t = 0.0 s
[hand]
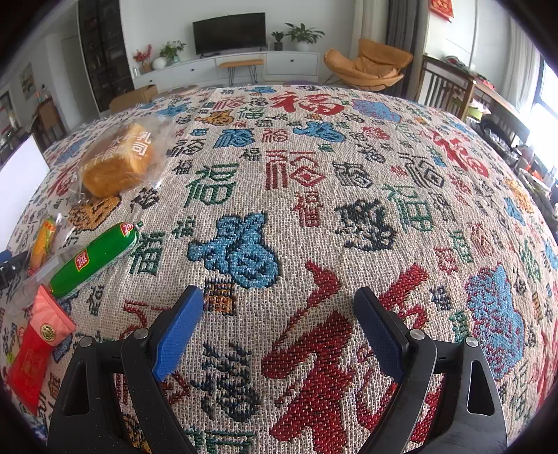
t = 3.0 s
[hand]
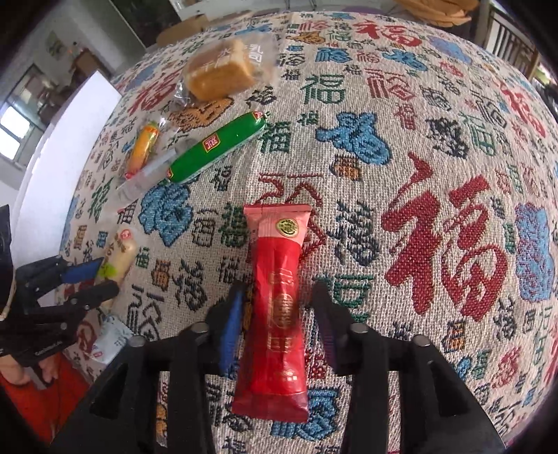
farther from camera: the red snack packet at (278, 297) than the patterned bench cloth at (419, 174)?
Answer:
No
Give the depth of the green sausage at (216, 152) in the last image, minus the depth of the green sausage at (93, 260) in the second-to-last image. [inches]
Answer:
2 inches
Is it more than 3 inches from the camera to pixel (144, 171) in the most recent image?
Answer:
Yes
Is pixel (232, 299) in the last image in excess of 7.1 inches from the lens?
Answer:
No
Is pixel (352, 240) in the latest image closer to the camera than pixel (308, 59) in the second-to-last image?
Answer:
Yes
